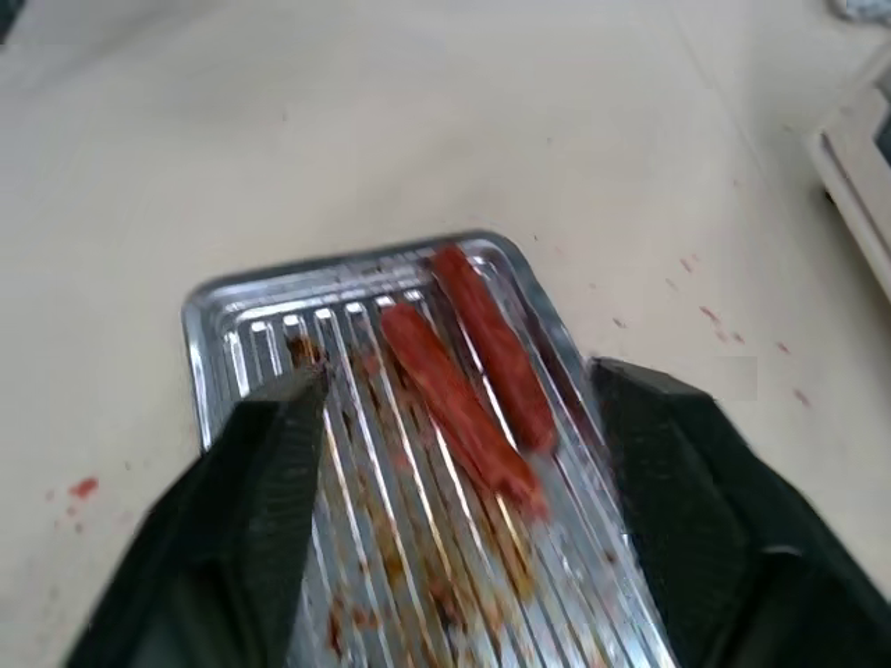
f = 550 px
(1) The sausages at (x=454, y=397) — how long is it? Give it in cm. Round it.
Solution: 9 centimeters
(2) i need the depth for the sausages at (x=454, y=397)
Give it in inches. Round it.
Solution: 7 inches
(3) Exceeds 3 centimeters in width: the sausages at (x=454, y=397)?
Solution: nope
